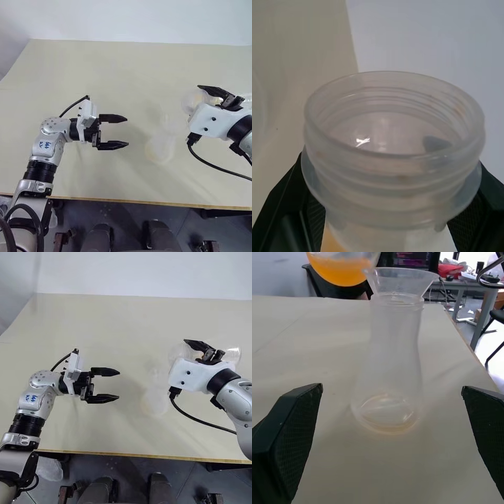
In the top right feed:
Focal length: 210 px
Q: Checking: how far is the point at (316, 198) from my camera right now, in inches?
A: 2.5 inches
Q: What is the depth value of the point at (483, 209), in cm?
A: 6.5 centimeters
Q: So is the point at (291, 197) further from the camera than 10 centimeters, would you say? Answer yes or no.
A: no
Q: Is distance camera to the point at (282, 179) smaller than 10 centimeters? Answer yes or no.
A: yes
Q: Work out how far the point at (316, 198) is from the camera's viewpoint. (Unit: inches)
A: 2.5 inches
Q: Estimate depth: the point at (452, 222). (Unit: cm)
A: 7.7 centimeters
